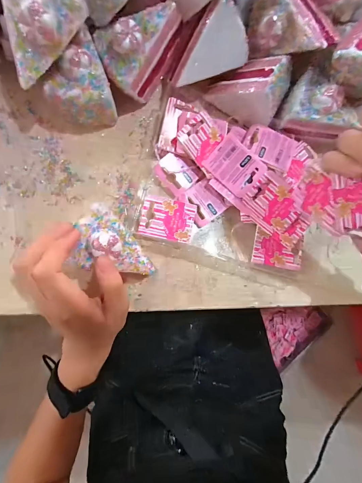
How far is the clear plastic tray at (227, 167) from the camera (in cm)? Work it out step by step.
Opposite edges: (154, 147), (310, 224)
Physical span ~ 19.9 cm
Span in pixels = sqrt((310 - 154)**2 + (224 - 147)**2) = 174 px
Focal length ~ 250 px
Depth = focal length * physical span / span in pixels = 250 * 19.9 / 174 = 28.6 cm
